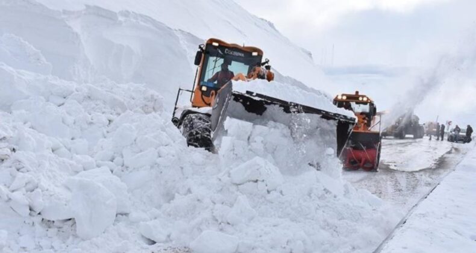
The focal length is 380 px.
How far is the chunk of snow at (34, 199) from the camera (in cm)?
340.6
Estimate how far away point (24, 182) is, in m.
3.47
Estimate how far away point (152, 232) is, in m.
3.74
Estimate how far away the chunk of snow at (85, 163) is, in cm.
443.8
